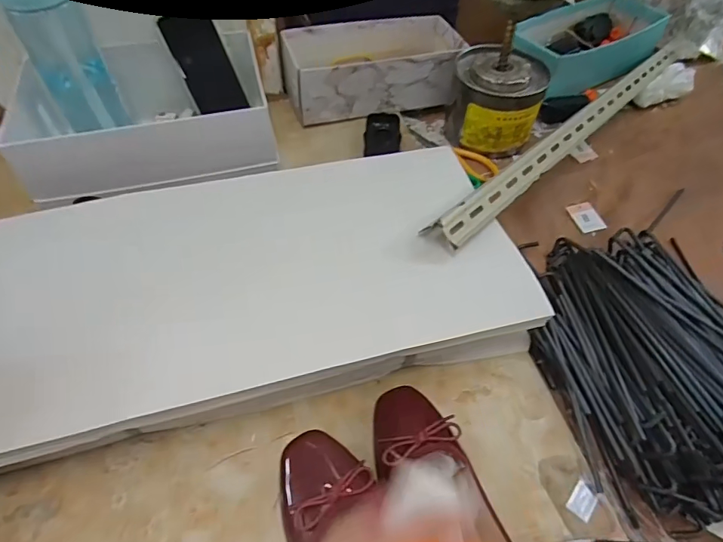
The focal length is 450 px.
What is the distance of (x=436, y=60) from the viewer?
2.249ft

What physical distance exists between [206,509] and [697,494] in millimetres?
423

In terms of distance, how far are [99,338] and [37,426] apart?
0.293 feet

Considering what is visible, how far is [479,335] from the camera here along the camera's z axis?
451 mm

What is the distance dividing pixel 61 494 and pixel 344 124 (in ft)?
1.883

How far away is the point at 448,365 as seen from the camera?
1.555 feet

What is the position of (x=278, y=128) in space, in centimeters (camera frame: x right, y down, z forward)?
(-12.6, -21.7, 69.3)

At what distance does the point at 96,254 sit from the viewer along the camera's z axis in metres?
0.467

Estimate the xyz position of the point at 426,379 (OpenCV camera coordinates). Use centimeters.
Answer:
(6.7, 11.1, 46.4)

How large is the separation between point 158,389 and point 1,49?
0.499m

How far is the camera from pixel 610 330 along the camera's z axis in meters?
0.484

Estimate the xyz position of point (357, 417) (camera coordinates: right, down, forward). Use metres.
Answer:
(-0.004, 0.143, 0.441)

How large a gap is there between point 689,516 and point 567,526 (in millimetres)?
115

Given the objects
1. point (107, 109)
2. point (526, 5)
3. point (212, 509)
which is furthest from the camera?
point (107, 109)

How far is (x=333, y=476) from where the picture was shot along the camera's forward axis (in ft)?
1.272

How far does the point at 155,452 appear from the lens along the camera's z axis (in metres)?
0.419

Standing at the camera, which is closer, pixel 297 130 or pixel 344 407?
pixel 344 407

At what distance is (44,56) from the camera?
0.539 metres

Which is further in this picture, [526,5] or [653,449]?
[526,5]

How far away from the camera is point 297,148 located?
2.195 ft

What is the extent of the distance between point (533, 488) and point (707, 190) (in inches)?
21.28

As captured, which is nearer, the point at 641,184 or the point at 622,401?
the point at 622,401

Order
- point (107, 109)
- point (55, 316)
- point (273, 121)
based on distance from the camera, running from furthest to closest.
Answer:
1. point (273, 121)
2. point (107, 109)
3. point (55, 316)
